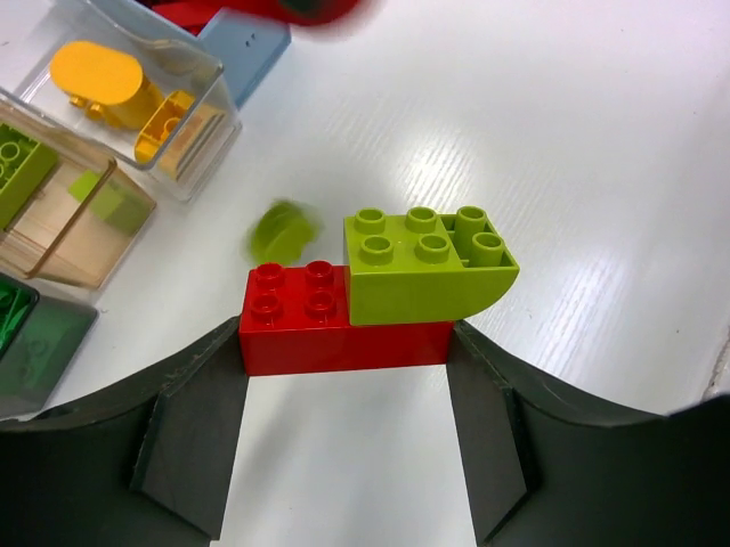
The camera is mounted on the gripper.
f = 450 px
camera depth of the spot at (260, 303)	14 centimeters.
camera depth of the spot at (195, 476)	10 centimeters.
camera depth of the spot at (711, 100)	33 centimeters.
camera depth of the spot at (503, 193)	32 centimeters.
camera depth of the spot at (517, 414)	8 centimeters.
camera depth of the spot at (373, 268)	12 centimeters.
